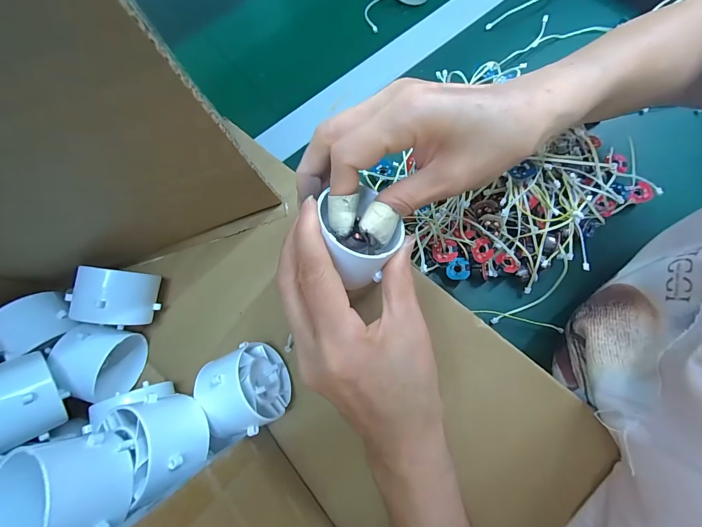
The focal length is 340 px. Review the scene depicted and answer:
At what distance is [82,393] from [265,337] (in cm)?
11.7

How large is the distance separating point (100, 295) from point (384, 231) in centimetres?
18.8

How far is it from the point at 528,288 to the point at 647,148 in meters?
0.188

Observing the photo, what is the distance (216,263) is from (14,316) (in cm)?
12.8

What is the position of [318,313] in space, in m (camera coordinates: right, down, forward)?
(-0.014, 0.022, 0.149)

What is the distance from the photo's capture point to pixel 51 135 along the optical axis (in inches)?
8.43

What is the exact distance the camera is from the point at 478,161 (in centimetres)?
16.2

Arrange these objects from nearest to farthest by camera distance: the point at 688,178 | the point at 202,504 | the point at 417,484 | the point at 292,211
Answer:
the point at 202,504
the point at 417,484
the point at 292,211
the point at 688,178

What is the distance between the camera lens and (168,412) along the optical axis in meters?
0.183

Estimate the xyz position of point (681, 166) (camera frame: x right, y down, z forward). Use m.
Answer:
(0.314, -0.092, 0.318)

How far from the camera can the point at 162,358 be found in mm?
258

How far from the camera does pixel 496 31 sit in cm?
36.8

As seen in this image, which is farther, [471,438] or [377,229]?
[471,438]

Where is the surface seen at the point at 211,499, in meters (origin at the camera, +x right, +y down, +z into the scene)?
(-0.062, 0.105, 0.149)

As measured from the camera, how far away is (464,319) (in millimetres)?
216

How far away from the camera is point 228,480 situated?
167 millimetres

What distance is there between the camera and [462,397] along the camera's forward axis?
0.210m

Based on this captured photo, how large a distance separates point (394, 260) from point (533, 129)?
0.308ft

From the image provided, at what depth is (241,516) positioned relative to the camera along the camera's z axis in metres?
0.160

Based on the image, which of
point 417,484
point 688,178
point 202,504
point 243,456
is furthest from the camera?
point 688,178

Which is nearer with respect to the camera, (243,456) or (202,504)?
(202,504)

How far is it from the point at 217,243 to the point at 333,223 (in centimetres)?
12.9

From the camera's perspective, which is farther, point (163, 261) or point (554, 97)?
point (163, 261)
